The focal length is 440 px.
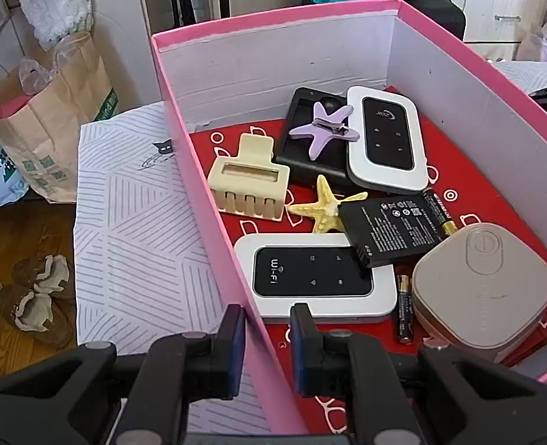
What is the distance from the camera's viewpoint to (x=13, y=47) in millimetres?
1019

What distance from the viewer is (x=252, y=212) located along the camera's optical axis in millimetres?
294

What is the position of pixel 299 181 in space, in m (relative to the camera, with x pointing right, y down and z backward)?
(0.019, -0.029, -0.314)

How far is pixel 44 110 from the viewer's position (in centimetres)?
80.1

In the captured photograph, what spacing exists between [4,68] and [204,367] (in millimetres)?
1314

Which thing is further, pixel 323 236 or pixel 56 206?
pixel 56 206

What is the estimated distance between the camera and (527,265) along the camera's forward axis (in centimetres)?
22.0

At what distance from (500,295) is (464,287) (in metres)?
0.021

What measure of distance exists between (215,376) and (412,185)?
0.230 metres

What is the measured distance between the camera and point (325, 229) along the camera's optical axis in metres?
0.288

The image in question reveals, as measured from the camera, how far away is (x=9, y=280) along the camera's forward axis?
3.316ft

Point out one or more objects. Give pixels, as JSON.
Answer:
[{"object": "pink box", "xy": [256, 330]}]

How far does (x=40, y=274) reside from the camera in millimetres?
1004

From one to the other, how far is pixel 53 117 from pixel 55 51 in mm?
168

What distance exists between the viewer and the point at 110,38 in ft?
3.504

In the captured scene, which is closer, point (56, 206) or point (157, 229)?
point (157, 229)

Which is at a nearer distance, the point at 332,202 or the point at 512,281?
the point at 512,281

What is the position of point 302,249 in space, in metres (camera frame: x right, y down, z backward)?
(0.018, 0.017, -0.271)
